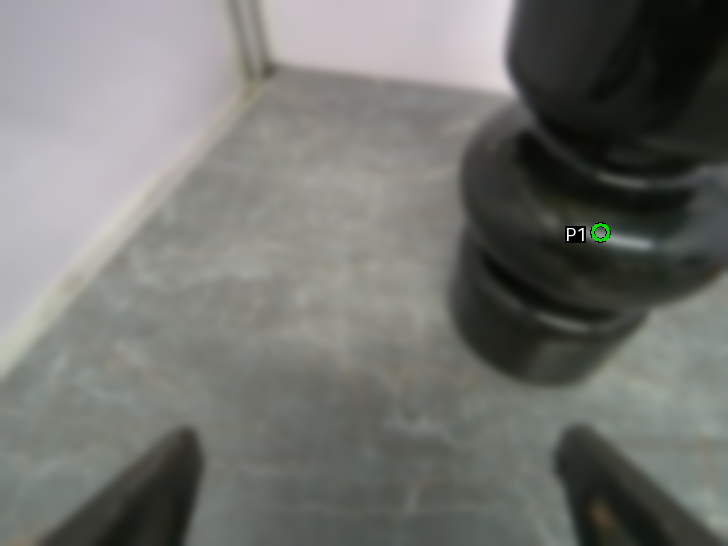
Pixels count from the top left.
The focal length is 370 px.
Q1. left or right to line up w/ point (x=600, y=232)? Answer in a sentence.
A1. Compared with the jaws, point (x=600, y=232) is off to the right.

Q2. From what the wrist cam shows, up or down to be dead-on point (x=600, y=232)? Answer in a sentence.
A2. For the jaws to point directly at point (x=600, y=232), the camera frame direction is up.

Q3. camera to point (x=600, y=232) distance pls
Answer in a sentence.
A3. Relative to the camera, point (x=600, y=232) sits at a depth of 12.6 cm.

